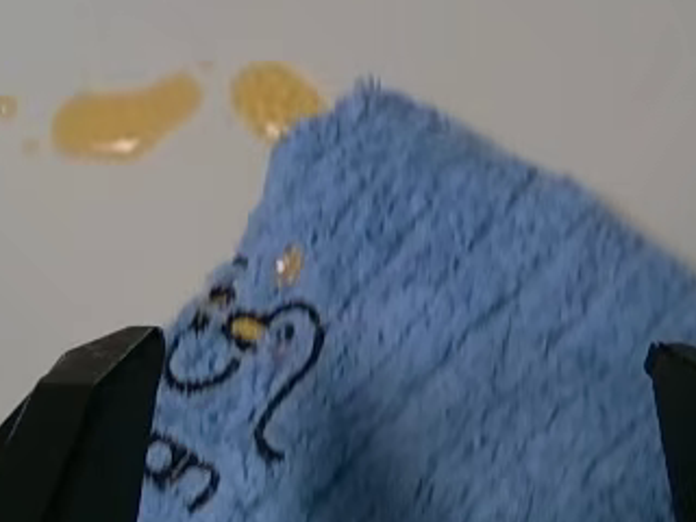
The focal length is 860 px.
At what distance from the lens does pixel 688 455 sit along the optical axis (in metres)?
0.113

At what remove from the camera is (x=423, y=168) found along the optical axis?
180 mm

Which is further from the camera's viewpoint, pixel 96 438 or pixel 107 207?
pixel 107 207

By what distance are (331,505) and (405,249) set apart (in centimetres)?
5.3

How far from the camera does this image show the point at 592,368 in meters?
0.162

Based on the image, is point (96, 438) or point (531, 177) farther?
point (531, 177)

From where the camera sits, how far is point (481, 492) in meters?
0.161

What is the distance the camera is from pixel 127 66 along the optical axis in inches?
8.37

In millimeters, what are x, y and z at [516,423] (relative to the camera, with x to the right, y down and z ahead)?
(32, 31, 162)

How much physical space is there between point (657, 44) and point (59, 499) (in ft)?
0.499

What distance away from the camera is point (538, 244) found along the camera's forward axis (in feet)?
0.561

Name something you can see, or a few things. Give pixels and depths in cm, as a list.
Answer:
- drops (120, 118): 20.9 cm

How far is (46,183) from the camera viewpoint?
210 mm

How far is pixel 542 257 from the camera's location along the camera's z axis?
6.69 inches

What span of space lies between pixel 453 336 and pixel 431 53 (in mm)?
65

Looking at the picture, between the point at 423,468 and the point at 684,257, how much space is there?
0.215 feet

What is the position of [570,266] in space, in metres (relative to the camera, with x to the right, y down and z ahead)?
(0.044, 0.001, 0.168)
